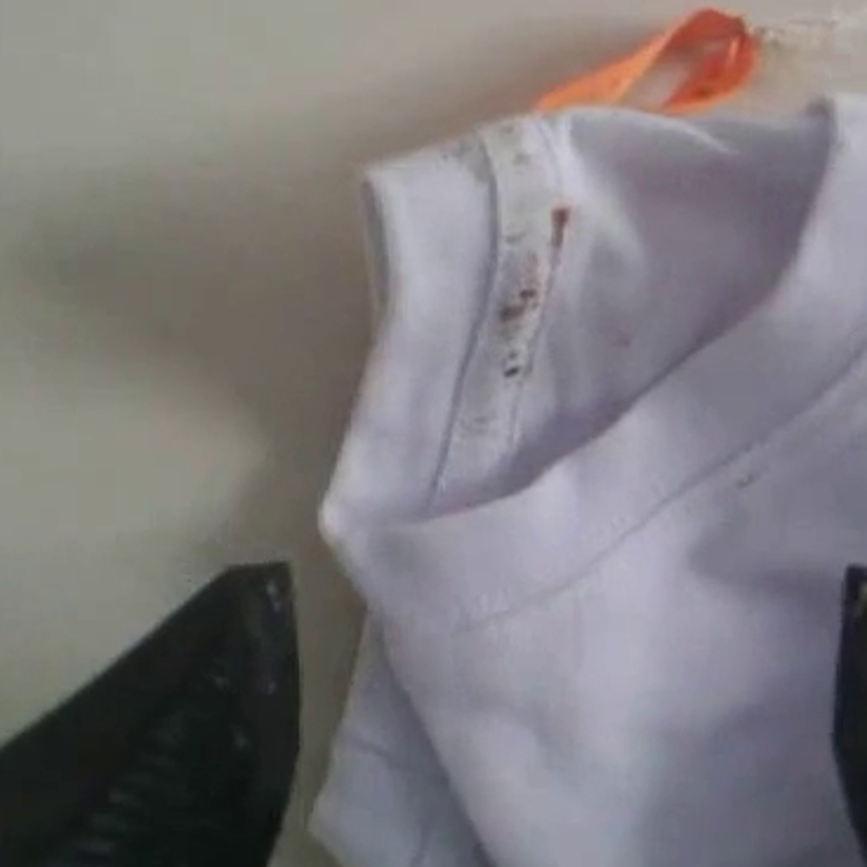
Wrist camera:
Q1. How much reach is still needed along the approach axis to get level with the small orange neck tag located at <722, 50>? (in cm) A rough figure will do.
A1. about 11 cm

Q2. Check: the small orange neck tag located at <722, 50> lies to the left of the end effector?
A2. nope

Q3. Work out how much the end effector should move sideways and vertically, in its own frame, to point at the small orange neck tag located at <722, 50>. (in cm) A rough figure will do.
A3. right 3 cm; up 5 cm

